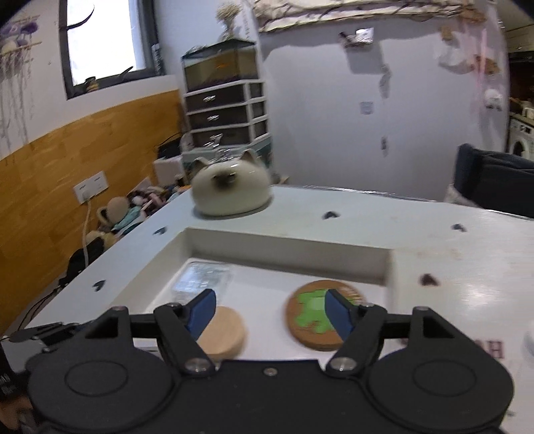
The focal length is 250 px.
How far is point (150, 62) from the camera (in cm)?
108.4
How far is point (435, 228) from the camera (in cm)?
38.3
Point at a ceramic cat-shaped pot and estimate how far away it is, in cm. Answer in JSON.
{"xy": [230, 186], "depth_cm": 47.8}
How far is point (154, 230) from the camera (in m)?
0.51
